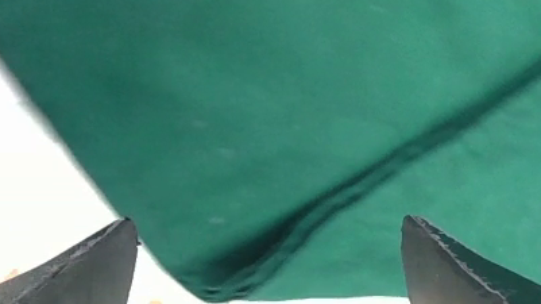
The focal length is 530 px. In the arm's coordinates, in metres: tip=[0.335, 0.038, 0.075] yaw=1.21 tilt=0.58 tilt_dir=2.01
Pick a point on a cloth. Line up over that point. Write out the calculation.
Cloth: pixel (300, 29)
Going straight down, the gripper lands at: (208, 140)
Gap right in the picture: about 0.038 m
Gap up in the picture: about 0.038 m
Picture right, in the arm's axes = (cos(yaw), sin(yaw)) = (cos(1.21), sin(1.21)) = (0.353, 0.936)
Picture up, in the arm's axes = (-sin(yaw), cos(yaw)) = (-0.936, 0.353)
Move = gap right * picture right + gap up * picture up = 0.038 * (0.353, 0.936) + 0.038 * (-0.936, 0.353) = (-0.022, 0.049) m
Goal = tip + move = (0.335, 0.038) + (-0.022, 0.049) = (0.313, 0.087) m
Length of the move = sqrt((-0.022)^2 + 0.049^2) = 0.054 m
Lined up before the move (within 0.02 m)? 0.054 >= 0.02, so no
